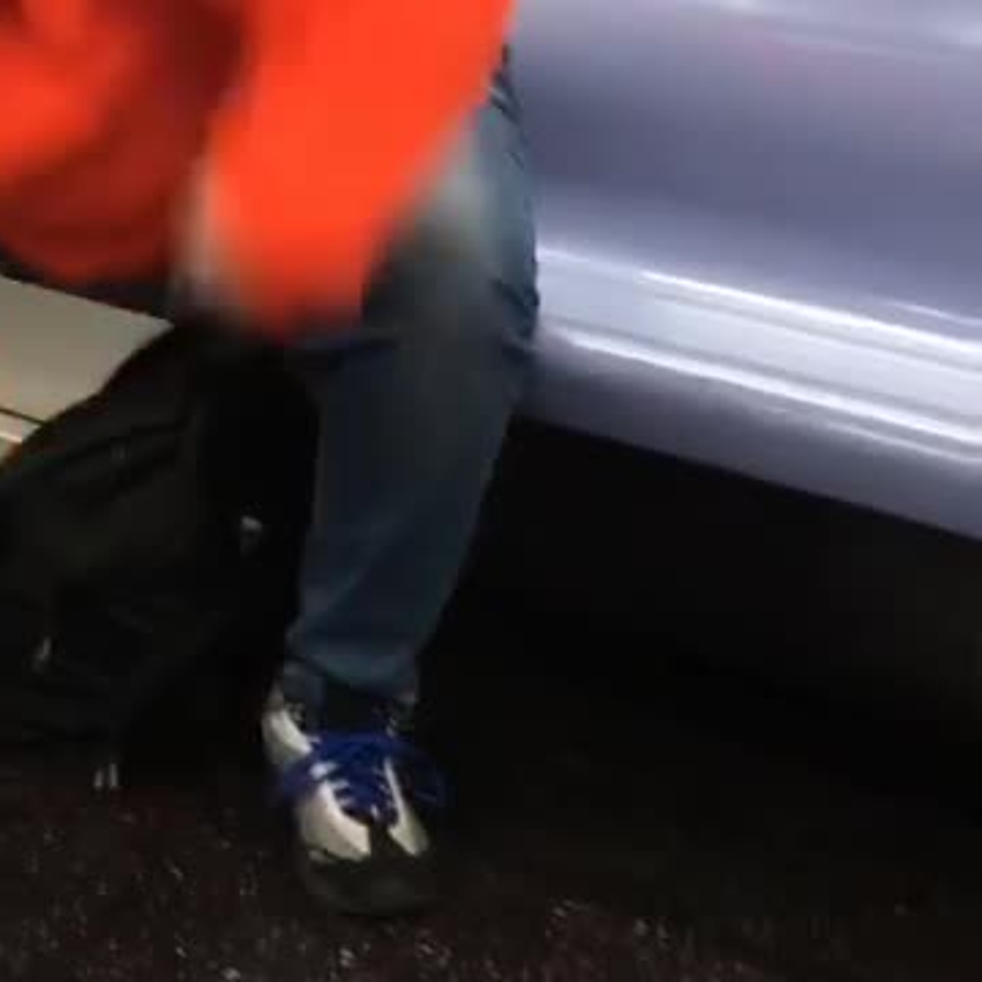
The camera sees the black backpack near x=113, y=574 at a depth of 2.7 meters.
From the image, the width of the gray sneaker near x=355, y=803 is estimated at 0.1 meters.
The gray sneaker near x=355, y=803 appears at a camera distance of 2.6 meters.
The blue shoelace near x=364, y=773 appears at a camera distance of 2.6 meters.
